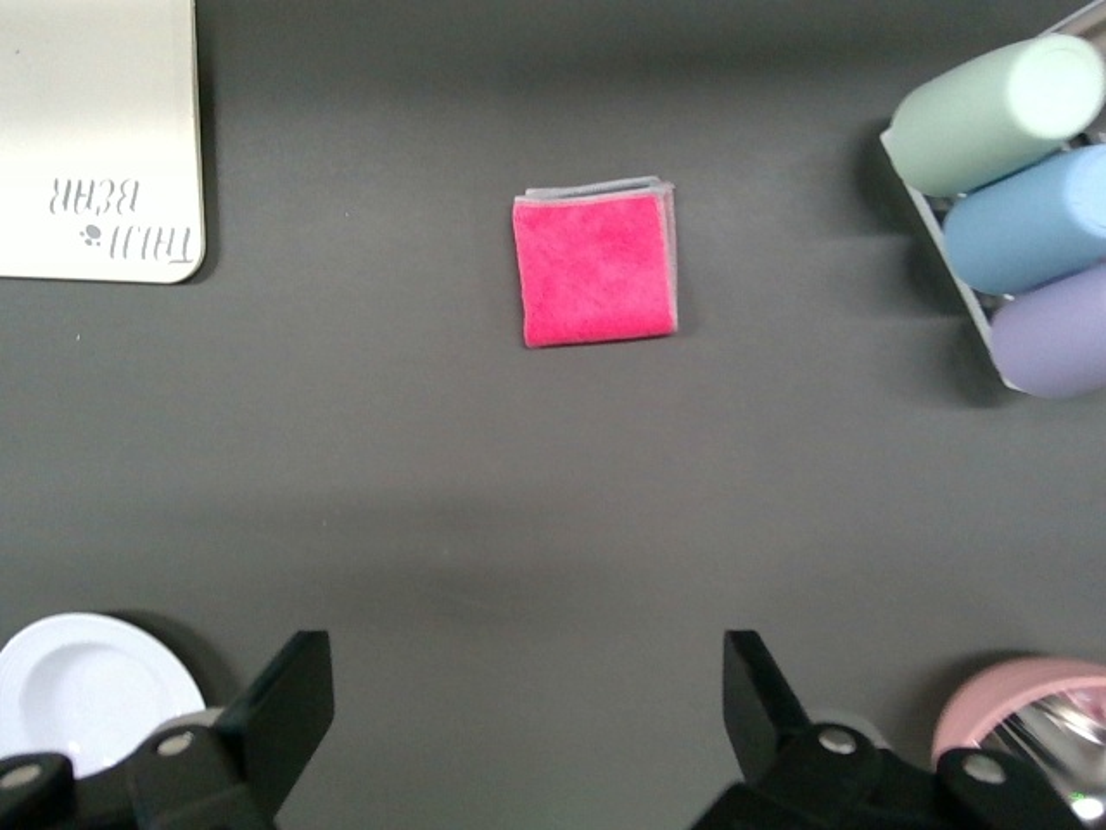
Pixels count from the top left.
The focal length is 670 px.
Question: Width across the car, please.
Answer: Not in view.

Question: At which pixel can you see the plate, and how far away, in centimetres?
Answer: (x=78, y=683), 63.9 cm

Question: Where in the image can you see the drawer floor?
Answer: Not in the image.

